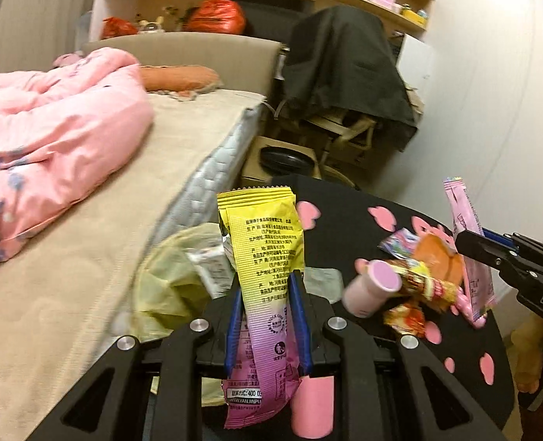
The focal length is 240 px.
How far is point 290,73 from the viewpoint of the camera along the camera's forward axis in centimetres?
102.0

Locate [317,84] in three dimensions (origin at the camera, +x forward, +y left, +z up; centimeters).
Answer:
(95.8, -21.7, 62.6)

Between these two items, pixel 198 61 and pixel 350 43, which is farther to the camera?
pixel 198 61

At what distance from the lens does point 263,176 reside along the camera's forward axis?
0.914 meters

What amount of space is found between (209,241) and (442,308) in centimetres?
39.0

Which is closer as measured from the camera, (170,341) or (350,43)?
(170,341)

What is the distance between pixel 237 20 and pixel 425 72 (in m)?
1.229

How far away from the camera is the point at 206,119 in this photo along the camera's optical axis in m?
0.710

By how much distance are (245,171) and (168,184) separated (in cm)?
51.9

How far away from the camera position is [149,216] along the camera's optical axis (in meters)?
0.333

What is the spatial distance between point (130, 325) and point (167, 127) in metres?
0.569

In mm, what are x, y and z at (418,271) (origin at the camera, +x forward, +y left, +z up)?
(332, -240, -82)

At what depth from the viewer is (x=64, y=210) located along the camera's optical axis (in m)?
0.280

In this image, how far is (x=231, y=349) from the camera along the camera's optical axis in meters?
0.071

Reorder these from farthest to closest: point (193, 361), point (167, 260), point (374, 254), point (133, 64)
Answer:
1. point (133, 64)
2. point (374, 254)
3. point (167, 260)
4. point (193, 361)

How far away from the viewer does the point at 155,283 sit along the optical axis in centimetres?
26.8

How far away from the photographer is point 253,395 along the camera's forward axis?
0.088 meters

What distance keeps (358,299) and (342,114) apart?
3.548 feet

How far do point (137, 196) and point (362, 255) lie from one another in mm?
397

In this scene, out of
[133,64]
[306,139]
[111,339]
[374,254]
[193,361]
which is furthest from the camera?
[306,139]

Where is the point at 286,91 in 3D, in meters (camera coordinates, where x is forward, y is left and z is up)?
(1.063, -0.079, 0.636)

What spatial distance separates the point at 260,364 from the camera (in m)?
0.093

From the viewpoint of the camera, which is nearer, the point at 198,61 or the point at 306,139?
the point at 198,61
